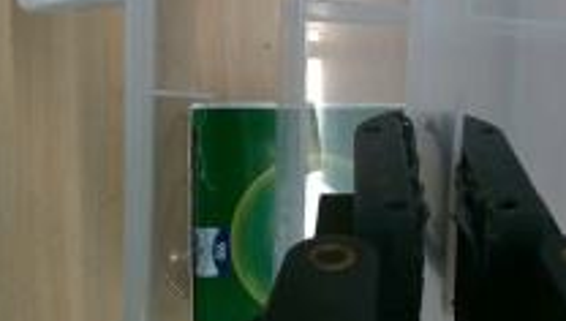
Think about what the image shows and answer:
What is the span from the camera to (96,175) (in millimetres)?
260

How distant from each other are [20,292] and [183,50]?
11.8cm

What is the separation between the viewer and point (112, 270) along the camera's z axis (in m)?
0.265

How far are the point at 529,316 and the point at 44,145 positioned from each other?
0.219m

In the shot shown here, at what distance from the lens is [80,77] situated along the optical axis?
0.254 meters

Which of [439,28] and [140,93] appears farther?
[140,93]

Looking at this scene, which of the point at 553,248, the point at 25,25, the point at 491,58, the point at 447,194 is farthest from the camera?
the point at 25,25

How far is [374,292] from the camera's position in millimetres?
69

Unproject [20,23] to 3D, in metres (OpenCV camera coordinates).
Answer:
(-0.102, -0.055, 0.248)

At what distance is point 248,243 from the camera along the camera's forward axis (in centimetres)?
18.8

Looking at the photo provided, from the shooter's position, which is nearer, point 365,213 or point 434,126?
point 365,213

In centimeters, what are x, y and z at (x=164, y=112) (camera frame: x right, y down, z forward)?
(-4.9, -2.1, 26.0)

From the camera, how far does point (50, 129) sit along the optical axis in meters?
0.255

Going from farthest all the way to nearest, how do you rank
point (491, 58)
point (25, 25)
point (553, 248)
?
1. point (25, 25)
2. point (491, 58)
3. point (553, 248)

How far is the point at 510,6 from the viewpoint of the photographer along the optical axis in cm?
17.3

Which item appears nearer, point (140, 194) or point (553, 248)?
point (553, 248)

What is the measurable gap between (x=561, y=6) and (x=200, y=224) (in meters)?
0.133

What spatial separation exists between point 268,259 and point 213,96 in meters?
0.098

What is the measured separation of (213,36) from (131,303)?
11.9 centimetres

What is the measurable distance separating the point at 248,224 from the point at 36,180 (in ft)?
0.366

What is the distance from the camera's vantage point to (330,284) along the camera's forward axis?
71 millimetres

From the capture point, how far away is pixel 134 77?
0.843ft

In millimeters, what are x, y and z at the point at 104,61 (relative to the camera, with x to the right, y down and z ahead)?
(-72, -41, 256)
